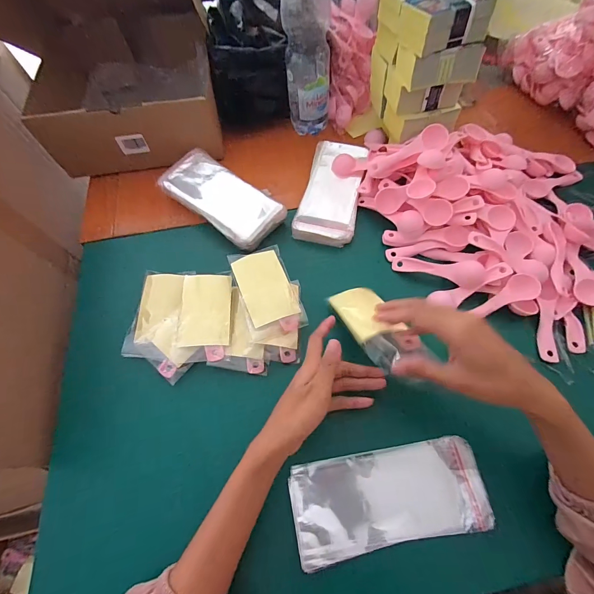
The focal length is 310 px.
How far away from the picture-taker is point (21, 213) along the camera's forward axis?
0.432 metres

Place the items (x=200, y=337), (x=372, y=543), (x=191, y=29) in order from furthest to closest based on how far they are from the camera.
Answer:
(x=191, y=29)
(x=200, y=337)
(x=372, y=543)

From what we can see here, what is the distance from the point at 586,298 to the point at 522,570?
31.9 cm

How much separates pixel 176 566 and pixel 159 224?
414mm

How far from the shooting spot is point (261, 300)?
0.379 meters

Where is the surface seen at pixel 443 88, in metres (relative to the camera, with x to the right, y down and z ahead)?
(0.206, -0.293, 0.435)

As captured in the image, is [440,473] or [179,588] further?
[440,473]

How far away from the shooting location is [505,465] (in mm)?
346

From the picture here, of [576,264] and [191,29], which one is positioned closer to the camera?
[576,264]

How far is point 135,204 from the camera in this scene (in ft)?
1.632

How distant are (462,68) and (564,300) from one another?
1.073 feet

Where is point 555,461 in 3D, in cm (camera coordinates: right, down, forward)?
(21.9, 14.0, 25.7)

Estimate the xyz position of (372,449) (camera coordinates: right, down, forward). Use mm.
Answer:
(83, 169, 340)

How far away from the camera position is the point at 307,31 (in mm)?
415

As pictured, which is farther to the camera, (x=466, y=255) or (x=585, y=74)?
(x=585, y=74)

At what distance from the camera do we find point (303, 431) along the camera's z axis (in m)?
0.272

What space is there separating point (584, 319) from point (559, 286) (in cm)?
5.0

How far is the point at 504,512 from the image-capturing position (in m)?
0.341

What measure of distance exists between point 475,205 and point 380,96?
0.796 ft

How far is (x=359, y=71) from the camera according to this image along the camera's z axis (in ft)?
1.769

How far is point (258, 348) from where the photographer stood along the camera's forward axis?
0.373 meters

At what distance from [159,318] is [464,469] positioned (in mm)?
377

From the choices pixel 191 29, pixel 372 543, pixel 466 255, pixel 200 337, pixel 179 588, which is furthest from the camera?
pixel 191 29
